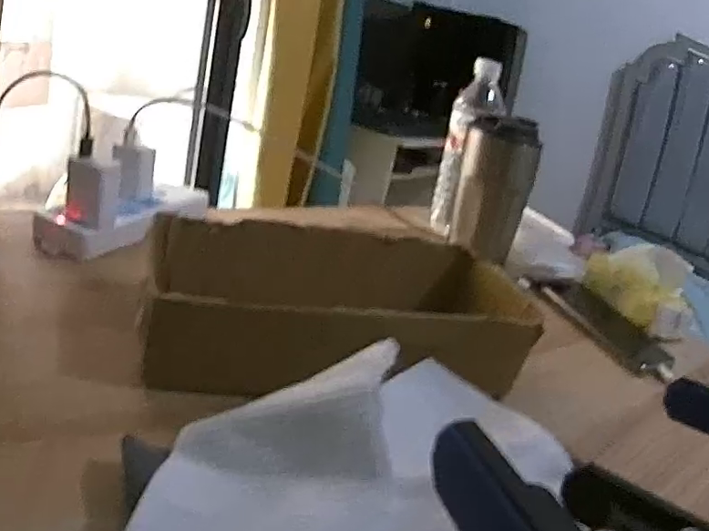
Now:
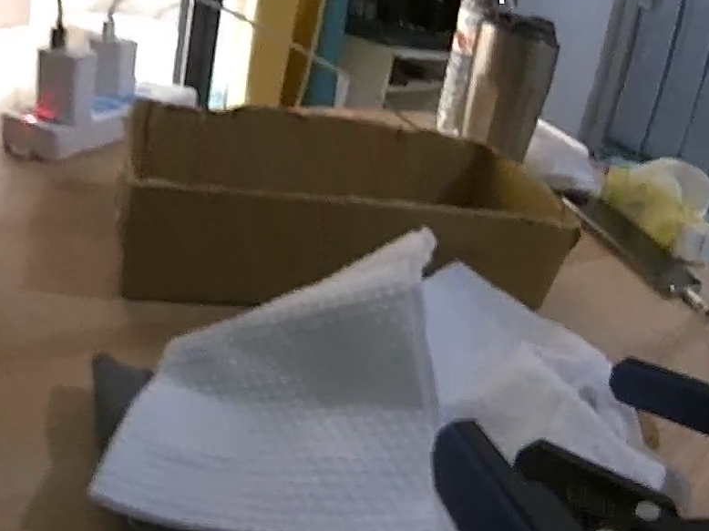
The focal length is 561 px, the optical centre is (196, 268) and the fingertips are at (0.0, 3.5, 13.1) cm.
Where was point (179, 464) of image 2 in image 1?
[189, 519]
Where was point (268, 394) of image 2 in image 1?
[260, 467]
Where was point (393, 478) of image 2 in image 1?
[353, 530]
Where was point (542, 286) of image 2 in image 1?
[507, 377]
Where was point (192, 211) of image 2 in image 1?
[203, 320]
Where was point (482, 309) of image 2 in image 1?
[448, 399]
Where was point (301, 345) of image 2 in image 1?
[286, 431]
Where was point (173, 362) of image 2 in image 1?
[186, 443]
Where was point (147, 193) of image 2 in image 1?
[165, 304]
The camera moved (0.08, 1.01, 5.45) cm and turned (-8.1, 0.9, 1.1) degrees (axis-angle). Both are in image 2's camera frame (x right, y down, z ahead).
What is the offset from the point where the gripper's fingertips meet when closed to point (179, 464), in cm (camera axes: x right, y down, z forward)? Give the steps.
In image 1: (189, 519)
Lens distortion: too large to triangulate
Depth: about 16.1 cm
Right of the camera: about -0.5 cm
Down from the camera: about 5.9 cm
Offset = (right, down, depth) - fingertips = (-0.5, 5.9, 16.1) - (0.0, 3.5, 13.1) = (-0.5, 2.4, 3.0) cm
Between the fingers? no
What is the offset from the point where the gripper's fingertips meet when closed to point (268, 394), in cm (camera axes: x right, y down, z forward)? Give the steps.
In image 1: (260, 467)
Lens distortion: too large to triangulate
Depth: about 17.9 cm
Right of the camera = (x - centre x) * depth / focal length = (268 - 196) * 17.9 / 561 = 2.3 cm
Down from the camera = (y - centre y) * depth / focal length = (394 - 268) * 17.9 / 561 = 4.0 cm
Offset = (right, down, depth) - fingertips = (2.3, 4.0, 17.9) - (0.0, 3.5, 13.1) = (2.3, 0.5, 4.8) cm
Between the fingers? no
